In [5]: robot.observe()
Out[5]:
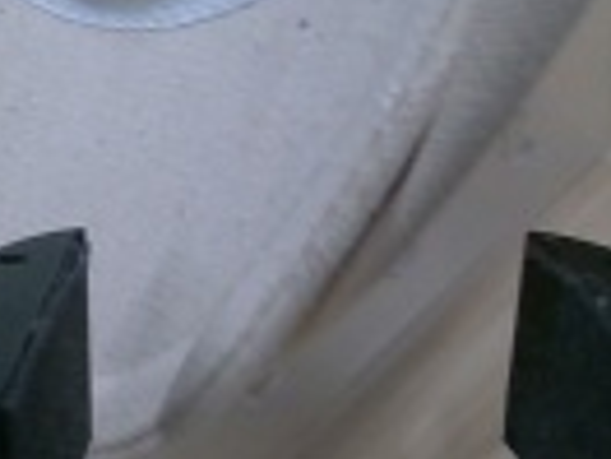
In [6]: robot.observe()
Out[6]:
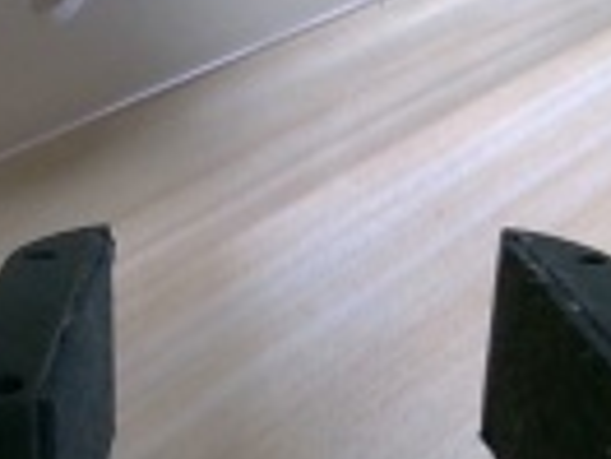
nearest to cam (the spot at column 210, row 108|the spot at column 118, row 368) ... spot at column 118, row 368
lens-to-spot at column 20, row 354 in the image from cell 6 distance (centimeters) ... 8
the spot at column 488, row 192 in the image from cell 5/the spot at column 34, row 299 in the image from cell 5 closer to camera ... spot at column 34, row 299 in the image from cell 5
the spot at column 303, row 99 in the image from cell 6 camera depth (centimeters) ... 19
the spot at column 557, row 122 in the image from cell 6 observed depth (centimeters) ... 21
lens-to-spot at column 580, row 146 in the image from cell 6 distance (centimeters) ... 20
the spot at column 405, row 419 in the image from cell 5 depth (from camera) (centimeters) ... 22
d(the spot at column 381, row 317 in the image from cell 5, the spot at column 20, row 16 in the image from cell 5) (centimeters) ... 11
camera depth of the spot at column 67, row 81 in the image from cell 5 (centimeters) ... 17
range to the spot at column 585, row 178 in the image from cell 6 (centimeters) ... 20
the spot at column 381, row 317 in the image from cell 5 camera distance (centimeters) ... 23
